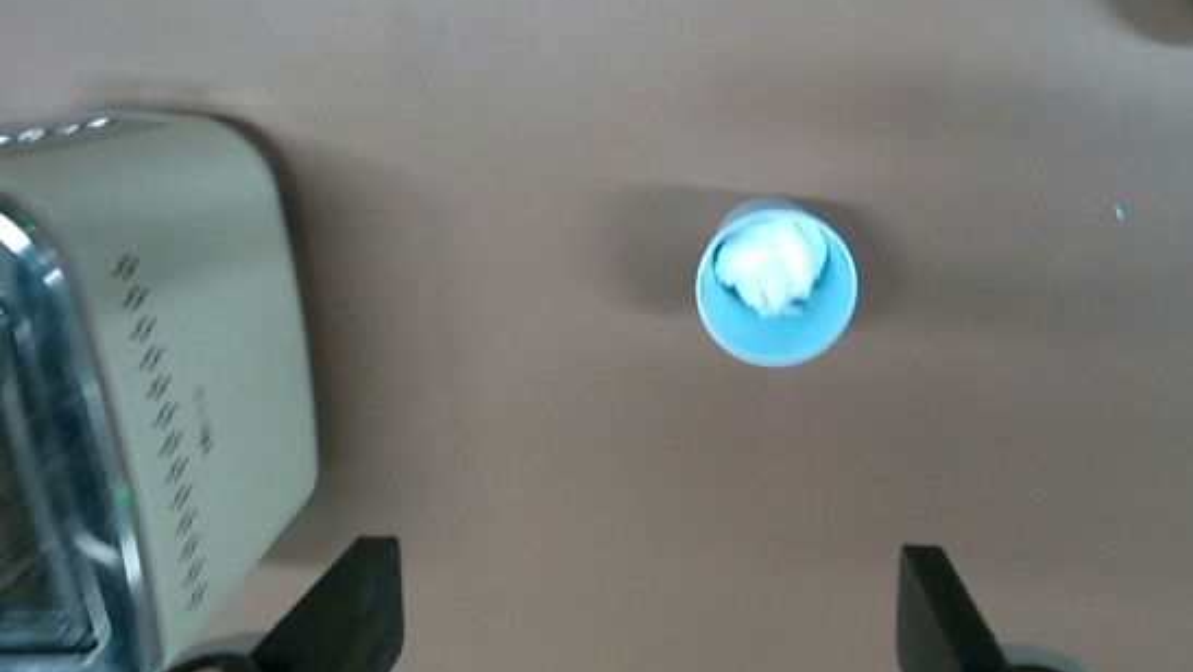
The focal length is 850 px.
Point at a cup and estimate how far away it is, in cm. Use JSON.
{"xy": [764, 339], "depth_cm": 43.1}
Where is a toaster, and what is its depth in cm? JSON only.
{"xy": [158, 404], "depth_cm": 35.5}
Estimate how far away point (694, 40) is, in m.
0.451
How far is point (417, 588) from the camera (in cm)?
55.3
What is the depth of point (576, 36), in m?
0.451
